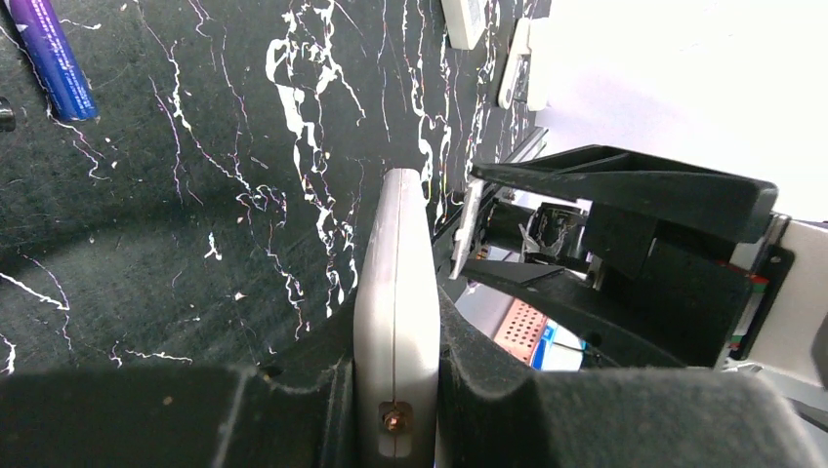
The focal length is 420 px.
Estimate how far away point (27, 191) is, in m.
0.135
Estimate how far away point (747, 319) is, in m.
0.165
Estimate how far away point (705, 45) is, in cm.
58.2
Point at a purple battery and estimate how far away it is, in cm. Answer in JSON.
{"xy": [62, 77], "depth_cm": 12.8}
